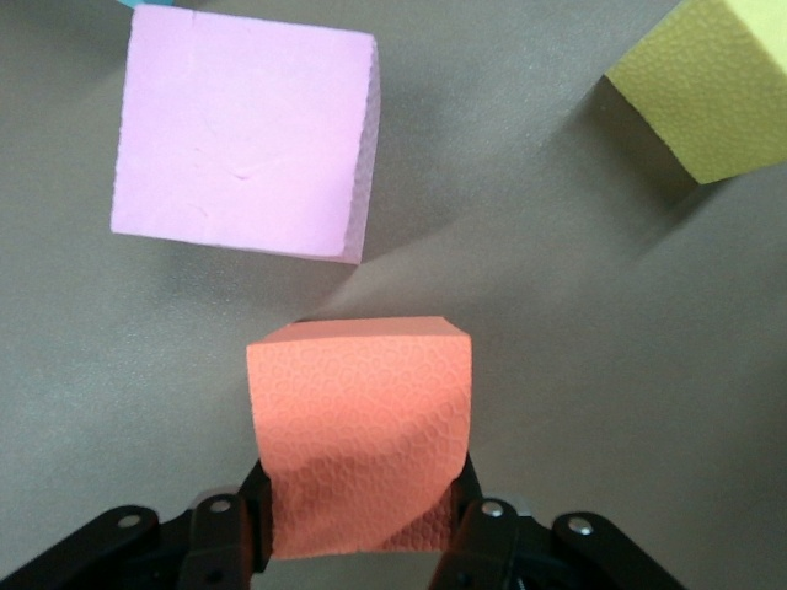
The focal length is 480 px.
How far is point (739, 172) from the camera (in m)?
0.168
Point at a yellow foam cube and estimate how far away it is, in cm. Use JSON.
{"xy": [703, 76], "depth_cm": 15.0}
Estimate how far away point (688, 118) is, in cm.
16.7
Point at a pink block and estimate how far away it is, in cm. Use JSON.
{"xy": [252, 116], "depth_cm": 12.4}
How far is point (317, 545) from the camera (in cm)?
13.4
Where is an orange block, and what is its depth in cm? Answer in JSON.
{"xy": [362, 400], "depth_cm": 12.8}
